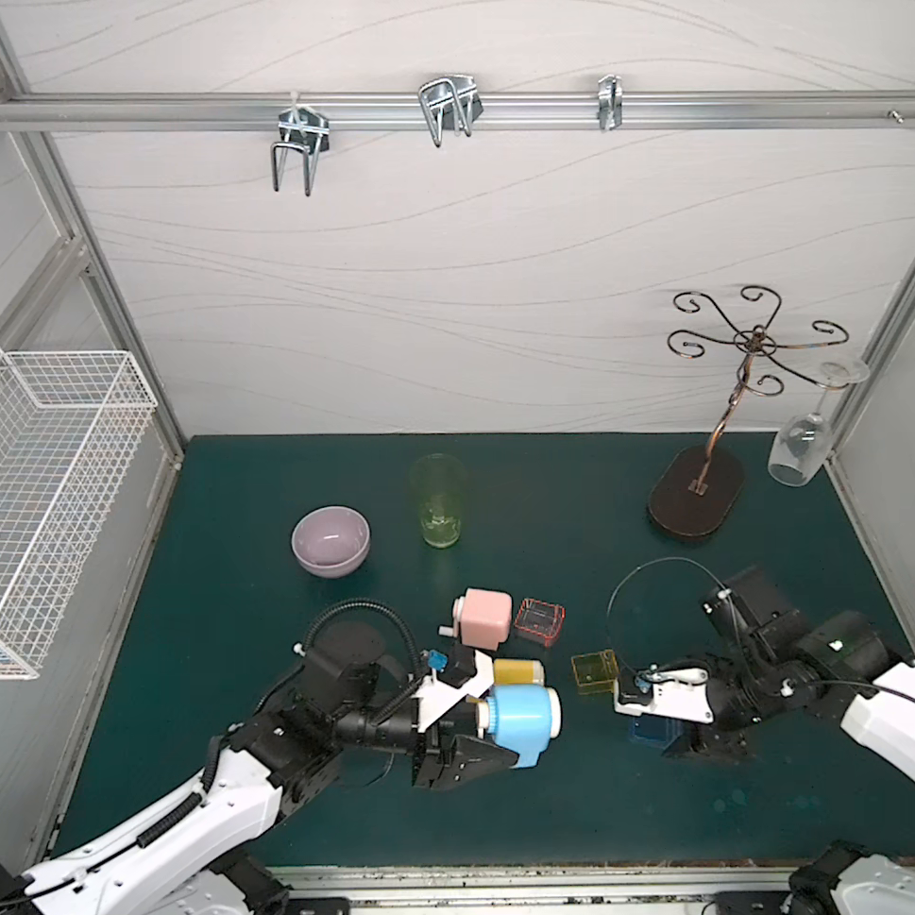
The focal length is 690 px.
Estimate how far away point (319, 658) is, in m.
0.611
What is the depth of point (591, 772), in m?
0.880
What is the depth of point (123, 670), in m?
0.963
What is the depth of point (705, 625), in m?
0.654
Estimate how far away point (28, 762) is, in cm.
84.9
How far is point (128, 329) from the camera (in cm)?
106.1
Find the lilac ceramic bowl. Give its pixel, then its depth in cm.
(332, 540), 104.7 cm
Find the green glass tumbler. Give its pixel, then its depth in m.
(437, 477), 1.009 m
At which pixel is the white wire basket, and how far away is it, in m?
(9, 476), 0.756 m
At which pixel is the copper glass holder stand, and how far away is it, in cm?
(701, 487), 114.4 cm
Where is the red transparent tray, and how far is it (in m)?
(542, 626), 0.995 m
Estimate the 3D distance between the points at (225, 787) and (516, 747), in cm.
28.4
